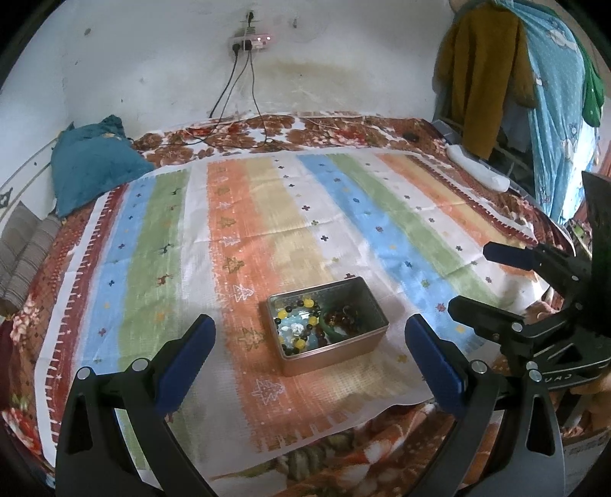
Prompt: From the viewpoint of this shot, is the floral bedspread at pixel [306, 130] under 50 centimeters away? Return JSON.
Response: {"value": false}

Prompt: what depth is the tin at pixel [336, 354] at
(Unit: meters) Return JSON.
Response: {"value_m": 0.272}

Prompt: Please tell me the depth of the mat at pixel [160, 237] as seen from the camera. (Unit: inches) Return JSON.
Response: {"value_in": 17.5}

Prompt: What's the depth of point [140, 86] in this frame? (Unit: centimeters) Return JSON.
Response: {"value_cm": 64.1}

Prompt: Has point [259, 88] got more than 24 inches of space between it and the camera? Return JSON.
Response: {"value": true}

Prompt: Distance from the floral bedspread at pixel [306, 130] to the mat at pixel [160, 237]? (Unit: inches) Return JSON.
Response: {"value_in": 30.8}

